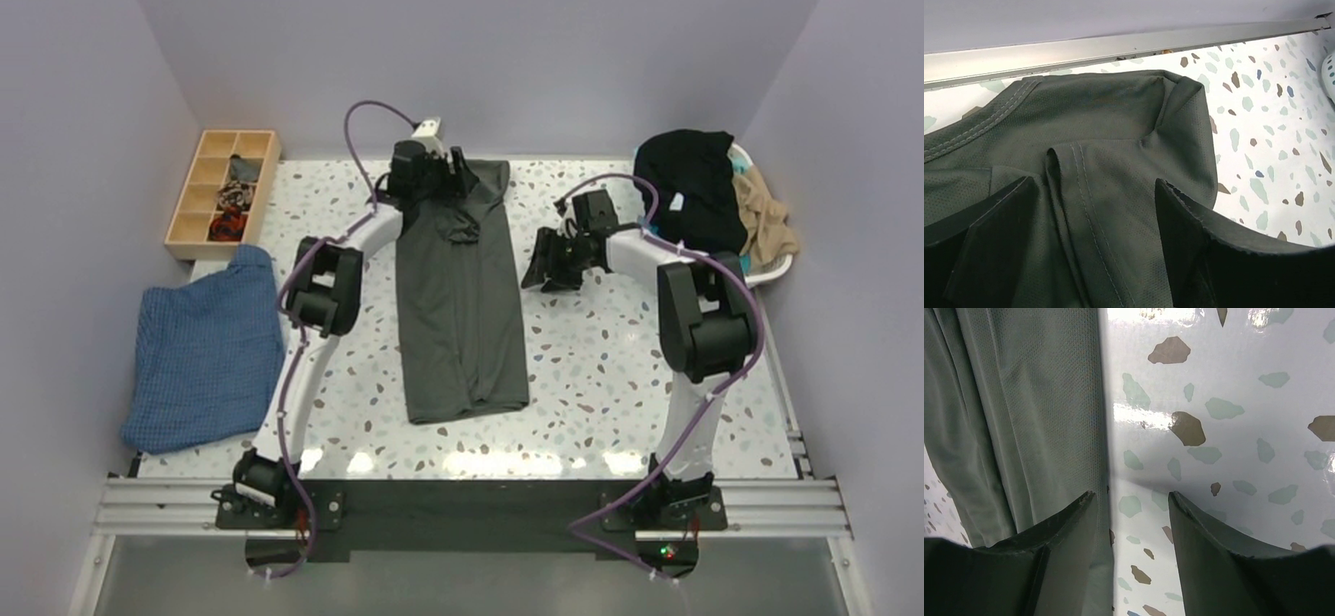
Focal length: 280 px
Is the shirt located at (1112, 121) on the gripper's right or left side?
=> I'd say right.
The gripper tips — how far from the back rail located at (1091, 49)?
=> The gap is 12.8 cm.
Find the depth of the shirt located at (1112, 121).
=> The camera is 19.6 cm from the shirt located at (1112, 121).
